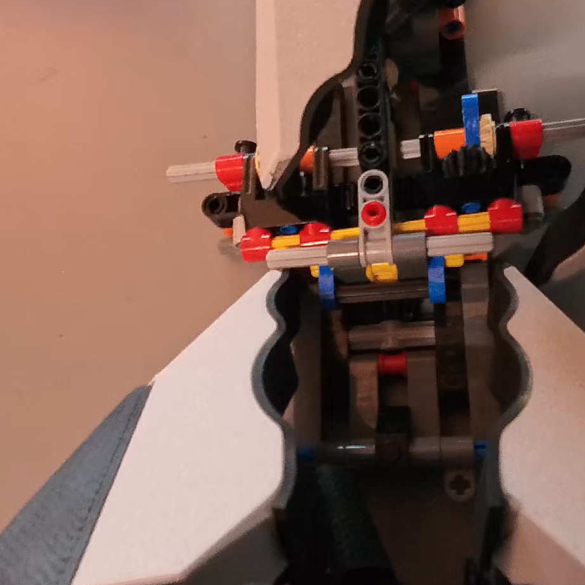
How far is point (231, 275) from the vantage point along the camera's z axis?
16.7 centimetres

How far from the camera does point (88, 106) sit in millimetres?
199

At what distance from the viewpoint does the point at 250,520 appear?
0.225ft

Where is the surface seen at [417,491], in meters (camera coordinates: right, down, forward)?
(0.035, 0.055, 0.132)

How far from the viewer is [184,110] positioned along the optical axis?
189mm

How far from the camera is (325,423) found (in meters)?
0.136

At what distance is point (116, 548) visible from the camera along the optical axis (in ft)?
0.226

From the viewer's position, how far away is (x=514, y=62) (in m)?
0.163

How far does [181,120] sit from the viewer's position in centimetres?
18.8

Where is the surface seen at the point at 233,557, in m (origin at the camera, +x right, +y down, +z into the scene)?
(-0.007, 0.034, 0.066)

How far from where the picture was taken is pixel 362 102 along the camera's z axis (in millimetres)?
137
